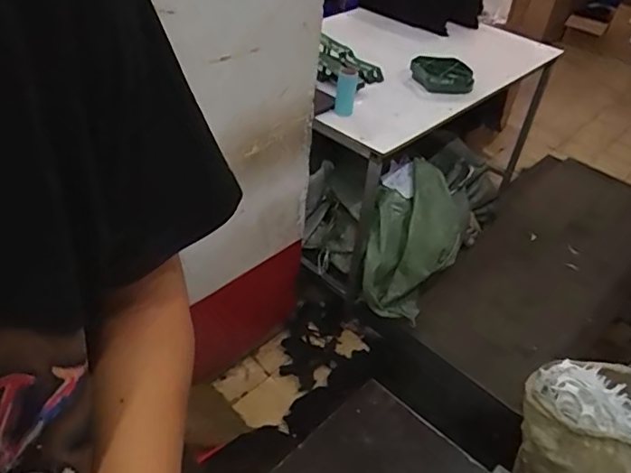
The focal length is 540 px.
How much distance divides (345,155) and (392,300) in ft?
1.89

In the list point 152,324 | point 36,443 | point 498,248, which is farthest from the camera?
point 498,248

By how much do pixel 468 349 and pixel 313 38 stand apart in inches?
47.27

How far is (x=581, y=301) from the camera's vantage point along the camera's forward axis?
7.090 ft

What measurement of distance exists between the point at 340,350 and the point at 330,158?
0.73 metres

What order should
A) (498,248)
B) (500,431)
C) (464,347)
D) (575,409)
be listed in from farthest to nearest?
(498,248) > (464,347) > (500,431) > (575,409)

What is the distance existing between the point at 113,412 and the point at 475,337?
178.0 cm

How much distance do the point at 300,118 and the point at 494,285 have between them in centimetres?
119.3

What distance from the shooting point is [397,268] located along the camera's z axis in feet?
6.21

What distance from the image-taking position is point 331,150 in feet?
6.84

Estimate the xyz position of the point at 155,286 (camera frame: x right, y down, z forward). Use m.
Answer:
(-0.115, 0.036, 0.390)

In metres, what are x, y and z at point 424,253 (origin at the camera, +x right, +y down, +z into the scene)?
(0.384, 0.059, 1.917)

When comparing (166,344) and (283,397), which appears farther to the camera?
(283,397)

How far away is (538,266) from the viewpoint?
2294 millimetres

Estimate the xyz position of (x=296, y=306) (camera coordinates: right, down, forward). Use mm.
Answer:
(-75, 269, 2087)

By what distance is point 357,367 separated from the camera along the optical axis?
6.184ft

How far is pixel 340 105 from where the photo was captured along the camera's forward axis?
5.792 ft

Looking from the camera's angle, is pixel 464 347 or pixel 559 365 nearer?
pixel 559 365

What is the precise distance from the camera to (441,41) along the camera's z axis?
7.167 feet

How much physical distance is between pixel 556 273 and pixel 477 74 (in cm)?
89.2

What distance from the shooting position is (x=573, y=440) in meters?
0.85

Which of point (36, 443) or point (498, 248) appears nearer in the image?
point (36, 443)

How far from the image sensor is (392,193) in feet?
6.25
